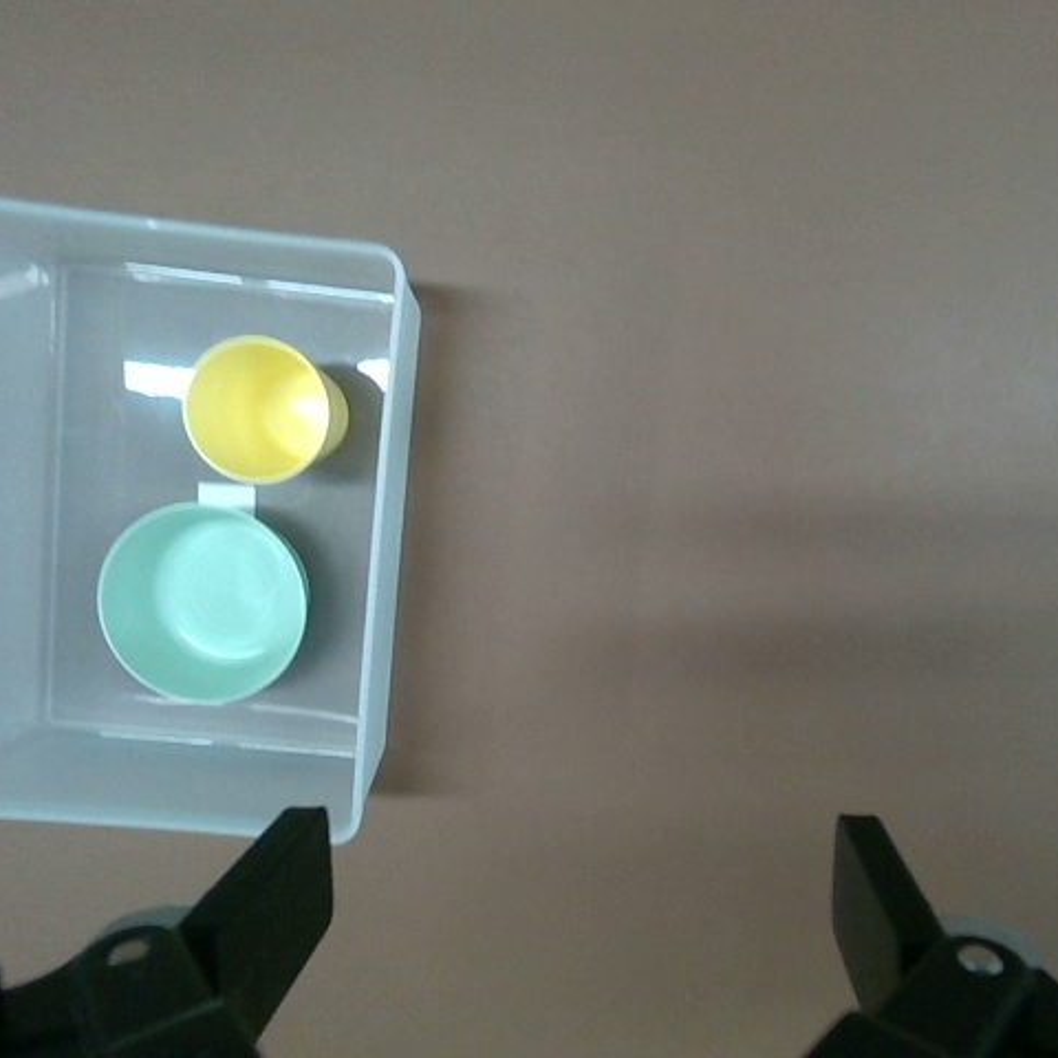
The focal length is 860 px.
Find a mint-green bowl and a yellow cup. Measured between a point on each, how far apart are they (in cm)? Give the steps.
Mint-green bowl: at (203, 594), depth ≈ 54.6 cm
Yellow cup: at (263, 413), depth ≈ 51.9 cm
Offset across the image ≈ 12.3 cm
Depth offset = 54.6 - 51.9 = 2.7 cm
Distance = √(offset across the image² + depth offset²) = √(12.3² + 2.7²) = 12.6 cm
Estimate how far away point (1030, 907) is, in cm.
60.9
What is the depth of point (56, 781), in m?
0.49
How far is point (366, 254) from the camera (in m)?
0.44
